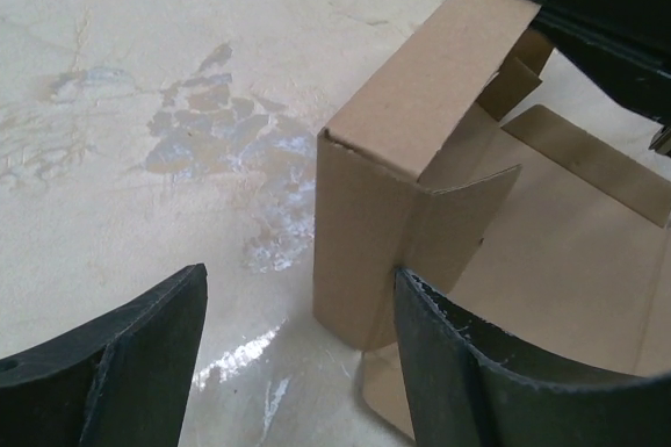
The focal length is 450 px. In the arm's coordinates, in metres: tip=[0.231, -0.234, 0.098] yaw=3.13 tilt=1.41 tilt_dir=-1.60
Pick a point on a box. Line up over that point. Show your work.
Box: at (542, 229)
Spot straight below the gripper: (282, 349)
Gap right in the picture ≈ 0.160 m
Gap up in the picture ≈ 0.079 m
Picture right, in the arm's axes = (cos(yaw), sin(yaw)) = (cos(3.13), sin(3.13)) = (-1.000, 0.012)
Picture up, in the arm's axes = (-sin(yaw), cos(yaw)) = (-0.012, -1.000)
Move = gap right × picture right + gap up × picture up = 0.160 × (-1.000, 0.012) + 0.079 × (-0.012, -1.000) = (-0.161, -0.077) m
Target = tip + move = (0.231, -0.234) + (-0.161, -0.077) = (0.070, -0.311) m
Distance to move = √((-0.161)² + (-0.077)²) = 0.178 m
Lined up before moving (within 0.02 m)? 0.178 ≥ 0.02, so no
